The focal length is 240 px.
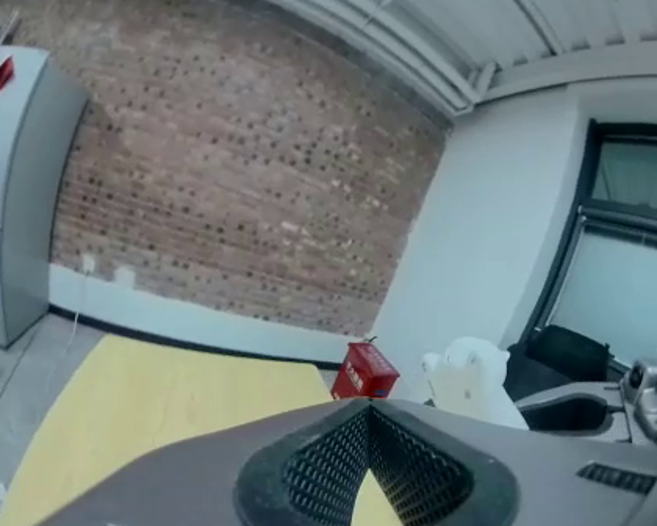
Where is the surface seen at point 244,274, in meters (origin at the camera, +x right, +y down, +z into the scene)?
(-0.578, 0.076, 1.614)

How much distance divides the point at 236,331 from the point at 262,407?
4.428 feet

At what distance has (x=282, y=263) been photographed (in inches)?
66.05

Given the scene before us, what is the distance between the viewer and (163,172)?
51.59 inches

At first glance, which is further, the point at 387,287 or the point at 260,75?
the point at 387,287

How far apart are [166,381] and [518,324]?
59.13 inches

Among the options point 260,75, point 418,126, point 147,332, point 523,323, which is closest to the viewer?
point 523,323

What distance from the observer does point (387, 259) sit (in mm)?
1935

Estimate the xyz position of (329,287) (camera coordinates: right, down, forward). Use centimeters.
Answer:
(0.4, 18.8, 182.9)

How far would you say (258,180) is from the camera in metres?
1.506

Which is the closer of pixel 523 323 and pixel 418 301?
pixel 523 323

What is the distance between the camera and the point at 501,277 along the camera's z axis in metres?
1.086

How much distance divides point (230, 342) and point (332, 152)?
155.0 centimetres

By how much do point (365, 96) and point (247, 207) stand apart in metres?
1.158

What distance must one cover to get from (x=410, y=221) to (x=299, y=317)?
47.59 inches

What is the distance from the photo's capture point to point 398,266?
1972 millimetres

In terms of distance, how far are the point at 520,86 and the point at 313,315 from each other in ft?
7.582

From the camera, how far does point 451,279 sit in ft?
4.638

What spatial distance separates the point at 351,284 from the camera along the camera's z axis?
6.177ft

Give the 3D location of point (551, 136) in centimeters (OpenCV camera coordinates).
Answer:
(128.2, -80.0, 95.7)

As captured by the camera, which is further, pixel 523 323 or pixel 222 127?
pixel 222 127

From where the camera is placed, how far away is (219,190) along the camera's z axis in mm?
1444

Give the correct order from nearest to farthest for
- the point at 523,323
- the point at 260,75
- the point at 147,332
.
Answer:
1. the point at 523,323
2. the point at 260,75
3. the point at 147,332
